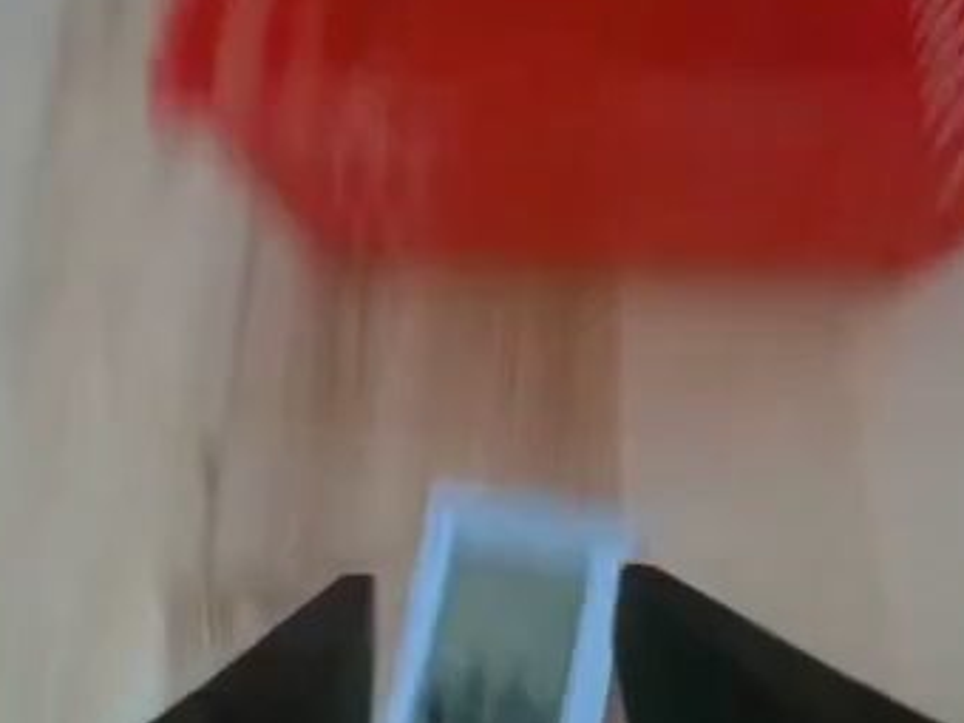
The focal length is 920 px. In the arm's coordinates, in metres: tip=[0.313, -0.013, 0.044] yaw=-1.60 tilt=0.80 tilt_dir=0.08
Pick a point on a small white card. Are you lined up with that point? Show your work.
Small white card: pixel (491, 704)
Where the gripper would land, going straight down: (512, 673)
Offset right in the picture ≈ -0.003 m
Offset up in the picture ≈ -0.004 m
Picture right, in the arm's axes = (cos(yaw), sin(yaw)) = (cos(-1.60), sin(-1.60)) = (-0.029, -1.000)
Picture up, in the arm's axes = (-sin(yaw), cos(yaw)) = (1.000, -0.029)
Move = offset right × picture right + offset up × picture up = -0.003 × (-0.029, -1.000) + (-0.004) × (1.000, -0.029) = (-0.004, 0.003) m
New position = tip + move = (0.313, -0.013) + (-0.004, 0.003) = (0.309, -0.010) m
Distance to move = √((-0.004)² + 0.003²) = 0.005 m
Lined up (within 0.02 m)? 0.005 < 0.02, so yes
